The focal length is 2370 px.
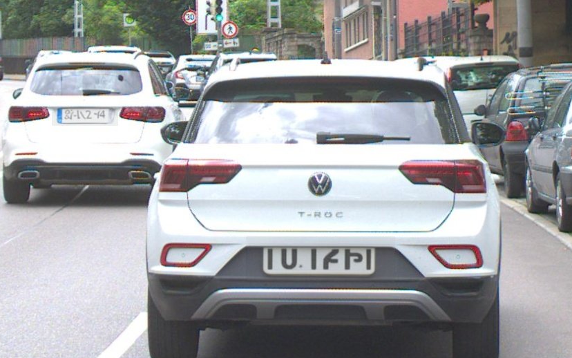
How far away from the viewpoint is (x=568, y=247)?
19.8 meters

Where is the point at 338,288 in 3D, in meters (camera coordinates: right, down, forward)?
(0.24, 0.49, 10.79)

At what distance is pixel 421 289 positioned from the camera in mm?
10738

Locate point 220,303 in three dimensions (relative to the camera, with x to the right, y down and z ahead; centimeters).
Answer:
(-30, 56, 1081)

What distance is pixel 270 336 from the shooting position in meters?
10.9

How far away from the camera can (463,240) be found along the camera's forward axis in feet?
35.6

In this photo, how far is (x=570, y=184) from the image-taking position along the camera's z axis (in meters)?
21.6

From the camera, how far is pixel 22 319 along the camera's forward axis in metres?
14.4

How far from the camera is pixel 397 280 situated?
10.7 metres

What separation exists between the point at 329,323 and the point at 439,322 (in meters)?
0.49

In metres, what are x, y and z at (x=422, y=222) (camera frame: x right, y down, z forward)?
(0.62, 0.20, 10.78)

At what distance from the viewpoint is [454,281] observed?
10.7m

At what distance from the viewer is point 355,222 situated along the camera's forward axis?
10785 millimetres
